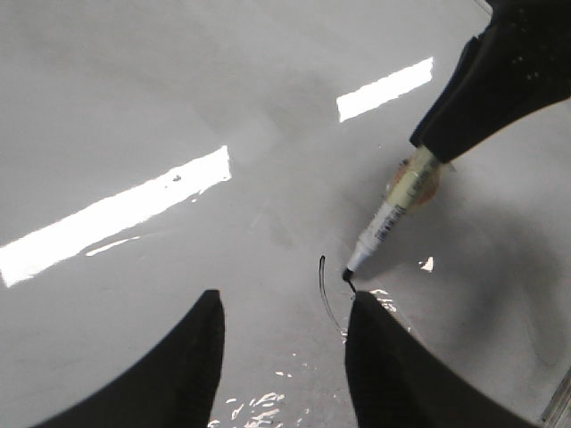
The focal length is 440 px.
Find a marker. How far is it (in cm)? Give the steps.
Position in the image: (423, 165)
Endpoints: (343, 274), (432, 154)
Apparent size = sqrt((432 - 343)^2 + (274 - 154)^2) = 149 px
True size ≈ 9.2 cm
Depth = focal length * true size / apparent size = 440 * 9.2 / 149 = 27.2 cm
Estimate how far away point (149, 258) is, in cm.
24.0
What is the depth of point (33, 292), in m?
0.211
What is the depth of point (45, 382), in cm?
19.4
